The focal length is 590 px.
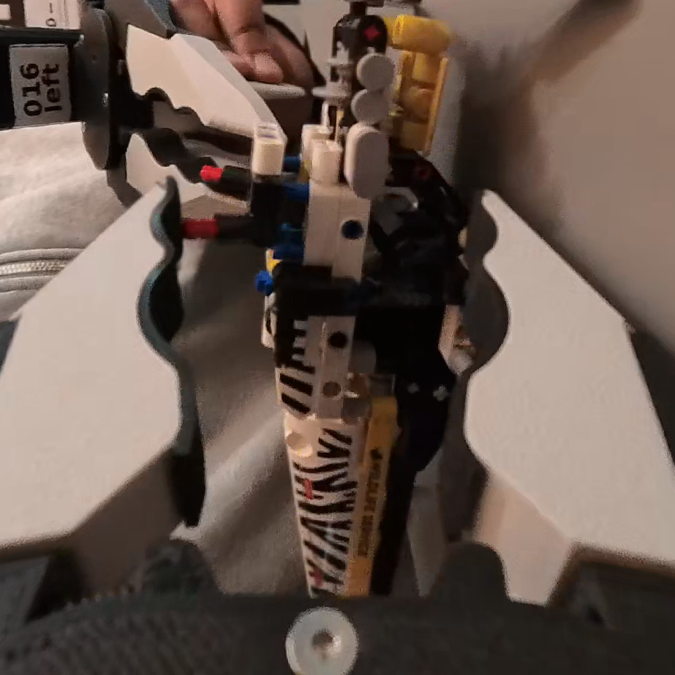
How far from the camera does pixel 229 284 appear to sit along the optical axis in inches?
13.28

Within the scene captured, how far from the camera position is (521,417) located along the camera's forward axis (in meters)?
0.078

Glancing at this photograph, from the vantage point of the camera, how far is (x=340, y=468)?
18.7 cm

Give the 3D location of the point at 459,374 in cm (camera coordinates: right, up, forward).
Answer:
(3.2, -0.8, 16.4)

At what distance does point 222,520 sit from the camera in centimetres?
28.6

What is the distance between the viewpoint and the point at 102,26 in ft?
0.750

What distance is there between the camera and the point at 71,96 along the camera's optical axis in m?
0.273

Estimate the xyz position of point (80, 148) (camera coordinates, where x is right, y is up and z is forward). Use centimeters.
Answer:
(-18.4, 13.6, 39.8)

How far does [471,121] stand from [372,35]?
4.6cm

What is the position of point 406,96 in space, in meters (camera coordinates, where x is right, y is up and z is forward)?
(0.017, 0.060, 0.138)

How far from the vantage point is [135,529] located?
0.234 feet

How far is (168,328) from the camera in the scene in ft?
0.346

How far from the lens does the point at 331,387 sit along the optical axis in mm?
168
